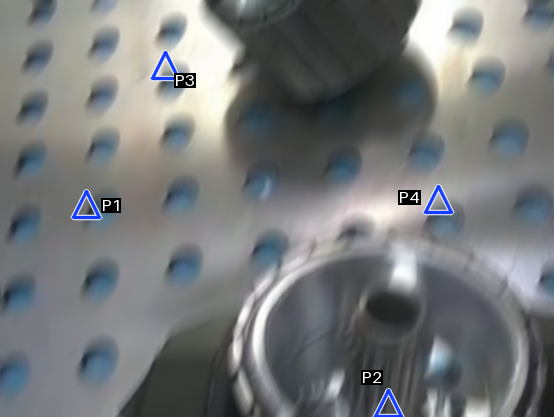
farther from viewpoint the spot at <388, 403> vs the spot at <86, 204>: the spot at <86, 204>
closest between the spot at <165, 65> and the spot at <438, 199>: the spot at <438, 199>
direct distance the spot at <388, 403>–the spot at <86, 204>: 75 millimetres
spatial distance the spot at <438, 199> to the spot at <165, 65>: 66 millimetres
